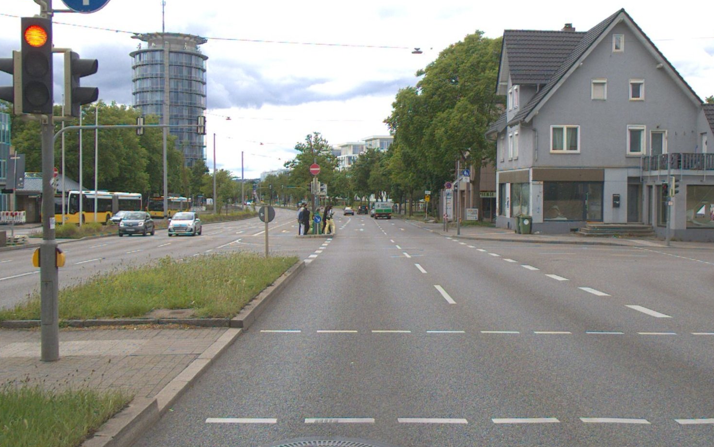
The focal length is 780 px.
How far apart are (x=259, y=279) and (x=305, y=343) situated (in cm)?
487

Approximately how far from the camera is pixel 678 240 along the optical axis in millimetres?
39034

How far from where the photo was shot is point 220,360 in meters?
7.95

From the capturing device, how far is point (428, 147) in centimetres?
6014

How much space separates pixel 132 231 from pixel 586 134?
2848 cm

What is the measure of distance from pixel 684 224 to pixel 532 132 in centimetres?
952

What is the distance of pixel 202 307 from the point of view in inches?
419

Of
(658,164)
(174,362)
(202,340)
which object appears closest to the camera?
(174,362)

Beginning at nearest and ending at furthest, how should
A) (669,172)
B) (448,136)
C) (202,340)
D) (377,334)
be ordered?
(202,340), (377,334), (669,172), (448,136)

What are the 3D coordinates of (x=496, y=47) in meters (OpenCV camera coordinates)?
(10.98, -13.15, 60.65)

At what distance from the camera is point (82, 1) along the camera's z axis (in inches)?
299

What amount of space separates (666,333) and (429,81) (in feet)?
174

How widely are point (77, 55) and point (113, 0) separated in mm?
619

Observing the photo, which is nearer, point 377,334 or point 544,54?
point 377,334

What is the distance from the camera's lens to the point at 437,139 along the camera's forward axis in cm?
5874

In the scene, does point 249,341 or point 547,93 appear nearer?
point 249,341

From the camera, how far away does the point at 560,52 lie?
156 feet

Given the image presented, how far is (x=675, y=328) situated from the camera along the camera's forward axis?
10.4 m

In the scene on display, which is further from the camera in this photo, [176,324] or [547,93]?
[547,93]

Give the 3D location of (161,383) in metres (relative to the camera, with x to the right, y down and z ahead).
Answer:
(-1.66, 1.30, 6.73)

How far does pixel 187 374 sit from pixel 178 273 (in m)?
6.85

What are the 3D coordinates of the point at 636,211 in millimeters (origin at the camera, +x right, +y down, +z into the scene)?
(16001, -664, 44098)

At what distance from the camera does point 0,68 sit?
7.55 metres
